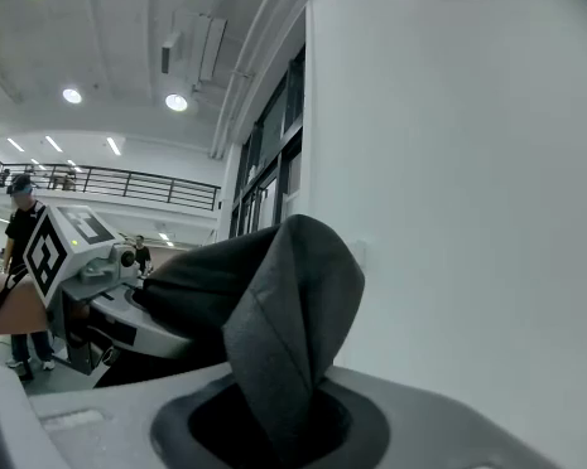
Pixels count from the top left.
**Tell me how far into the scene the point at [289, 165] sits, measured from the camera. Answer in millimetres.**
about 2221mm

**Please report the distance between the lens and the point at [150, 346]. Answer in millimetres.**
about 102mm

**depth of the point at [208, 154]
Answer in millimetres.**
about 5119mm

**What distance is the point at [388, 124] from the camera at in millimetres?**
about 641mm

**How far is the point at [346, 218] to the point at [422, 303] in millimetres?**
about 420mm

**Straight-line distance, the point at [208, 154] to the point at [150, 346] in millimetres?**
about 6045mm

